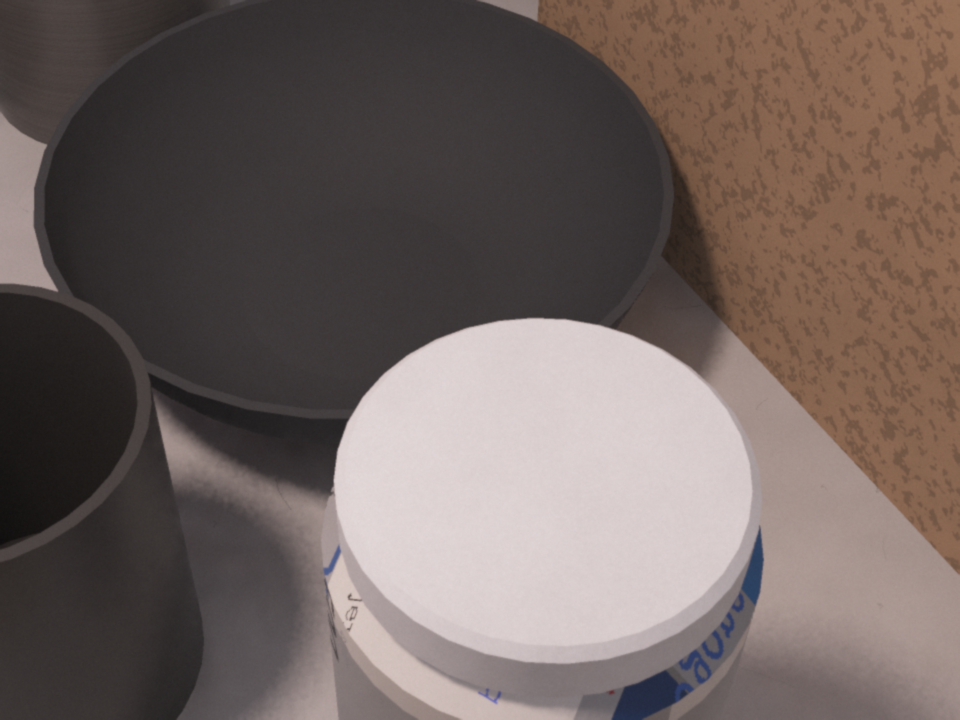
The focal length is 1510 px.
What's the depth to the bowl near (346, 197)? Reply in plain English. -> The bowl near (346, 197) sits about 20.3 inches away.
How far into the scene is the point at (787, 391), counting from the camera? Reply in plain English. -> The point at (787, 391) sits about 18.5 inches away.
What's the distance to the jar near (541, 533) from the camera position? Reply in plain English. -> Somewhere near 10.0 inches.
